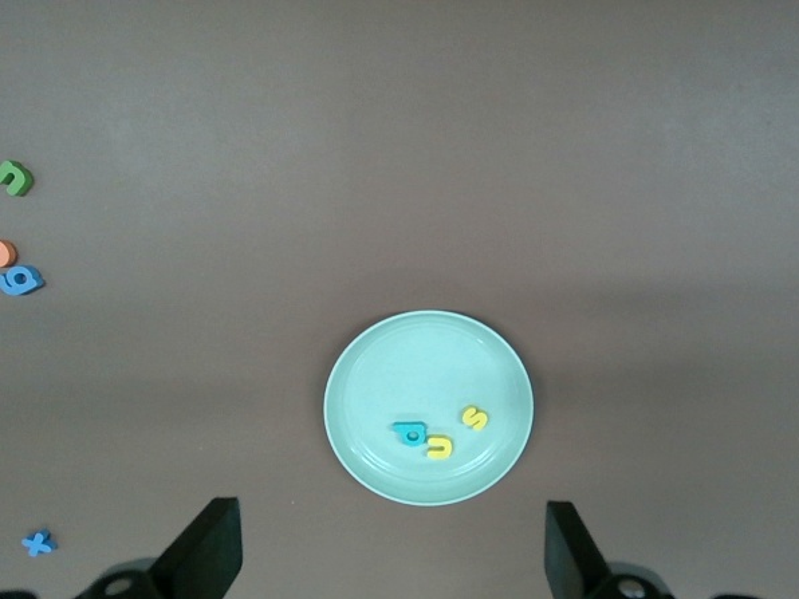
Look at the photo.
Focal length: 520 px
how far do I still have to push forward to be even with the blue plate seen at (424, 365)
33.8 centimetres

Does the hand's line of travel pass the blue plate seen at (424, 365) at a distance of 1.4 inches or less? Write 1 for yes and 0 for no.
1

